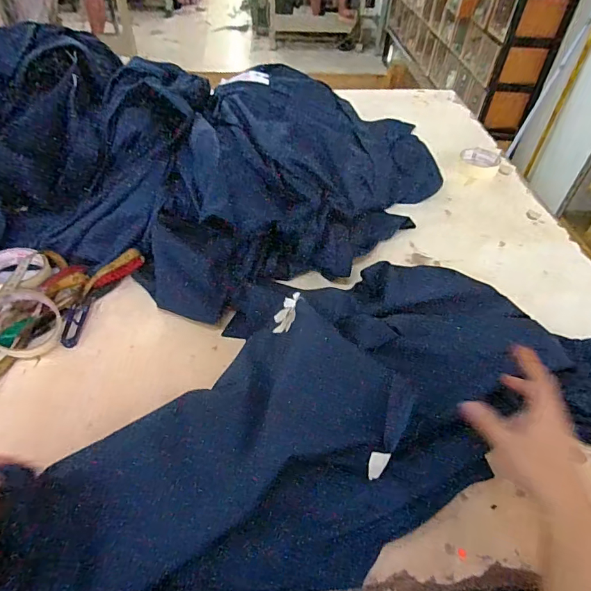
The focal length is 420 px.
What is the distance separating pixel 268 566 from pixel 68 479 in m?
0.202

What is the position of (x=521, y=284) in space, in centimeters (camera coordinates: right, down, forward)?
(35.2, -1.0, 65.5)

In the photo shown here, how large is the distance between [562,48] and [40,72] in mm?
2027

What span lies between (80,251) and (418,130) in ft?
2.602

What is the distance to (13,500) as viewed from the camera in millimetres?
317

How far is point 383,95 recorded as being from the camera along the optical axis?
47.19 inches

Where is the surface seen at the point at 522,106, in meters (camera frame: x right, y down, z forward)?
(1.093, -0.871, 2.175)

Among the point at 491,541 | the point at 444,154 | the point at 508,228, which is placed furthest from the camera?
the point at 444,154

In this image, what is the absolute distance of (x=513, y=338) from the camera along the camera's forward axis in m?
0.495

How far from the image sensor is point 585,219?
68.86 inches

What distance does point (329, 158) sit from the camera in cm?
76.1

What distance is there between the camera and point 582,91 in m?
1.793

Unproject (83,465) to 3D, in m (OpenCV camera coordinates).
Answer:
(-0.196, 0.159, 0.370)

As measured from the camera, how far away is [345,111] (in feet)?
3.007

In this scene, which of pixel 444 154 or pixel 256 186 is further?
pixel 444 154

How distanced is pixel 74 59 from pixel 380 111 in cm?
67.5

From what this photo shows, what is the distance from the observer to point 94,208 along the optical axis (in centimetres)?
63.8

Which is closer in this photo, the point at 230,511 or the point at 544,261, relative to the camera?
the point at 230,511

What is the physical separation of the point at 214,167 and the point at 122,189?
5.34 inches

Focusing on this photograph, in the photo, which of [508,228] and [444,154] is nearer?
[508,228]

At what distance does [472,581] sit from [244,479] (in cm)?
23.7

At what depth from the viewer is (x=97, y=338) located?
552 mm

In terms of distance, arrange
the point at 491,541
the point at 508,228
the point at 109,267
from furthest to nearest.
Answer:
the point at 508,228 > the point at 109,267 > the point at 491,541
